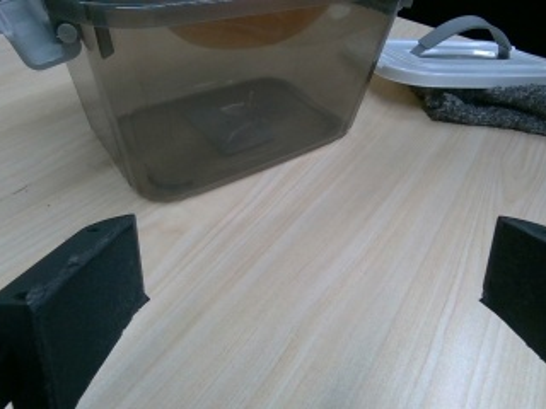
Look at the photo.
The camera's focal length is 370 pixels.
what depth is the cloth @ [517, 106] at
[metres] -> About 0.356 m.
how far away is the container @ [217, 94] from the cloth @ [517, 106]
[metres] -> They're about 0.309 m apart.
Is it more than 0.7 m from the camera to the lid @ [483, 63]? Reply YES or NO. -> NO.
